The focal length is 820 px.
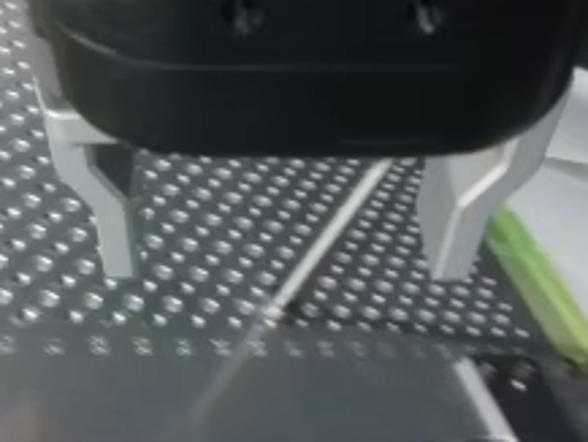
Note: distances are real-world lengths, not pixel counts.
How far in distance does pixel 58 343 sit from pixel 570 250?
414 millimetres

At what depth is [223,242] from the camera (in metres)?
0.430

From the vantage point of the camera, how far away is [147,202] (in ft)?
1.386

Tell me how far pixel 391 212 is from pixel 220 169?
121 millimetres

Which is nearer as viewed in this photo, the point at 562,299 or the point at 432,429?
the point at 432,429

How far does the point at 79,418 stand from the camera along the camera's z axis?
12.29 inches

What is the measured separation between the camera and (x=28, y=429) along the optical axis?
29.8 cm

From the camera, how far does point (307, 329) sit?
0.414 m

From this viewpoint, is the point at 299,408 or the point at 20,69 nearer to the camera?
the point at 299,408

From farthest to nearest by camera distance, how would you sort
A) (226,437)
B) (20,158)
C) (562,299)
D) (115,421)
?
(562,299) > (20,158) > (226,437) > (115,421)

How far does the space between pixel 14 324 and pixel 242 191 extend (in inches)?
6.95

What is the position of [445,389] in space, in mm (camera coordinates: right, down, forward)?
(78, 86, 433)

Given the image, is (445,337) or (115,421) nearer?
(115,421)

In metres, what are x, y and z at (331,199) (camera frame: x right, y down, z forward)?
(0.023, -0.013, 0.510)

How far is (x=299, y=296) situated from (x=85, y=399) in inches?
5.57

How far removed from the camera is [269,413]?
14.25 inches

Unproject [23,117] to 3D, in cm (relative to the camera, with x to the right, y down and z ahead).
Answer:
(-14.2, -5.4, 42.3)

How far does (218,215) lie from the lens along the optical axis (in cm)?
44.3

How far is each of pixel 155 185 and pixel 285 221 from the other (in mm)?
80

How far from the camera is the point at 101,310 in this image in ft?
1.167

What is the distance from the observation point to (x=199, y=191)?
0.453 meters

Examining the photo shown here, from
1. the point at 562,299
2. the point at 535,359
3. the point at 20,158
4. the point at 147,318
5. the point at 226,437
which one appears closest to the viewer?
the point at 226,437

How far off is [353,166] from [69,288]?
249mm
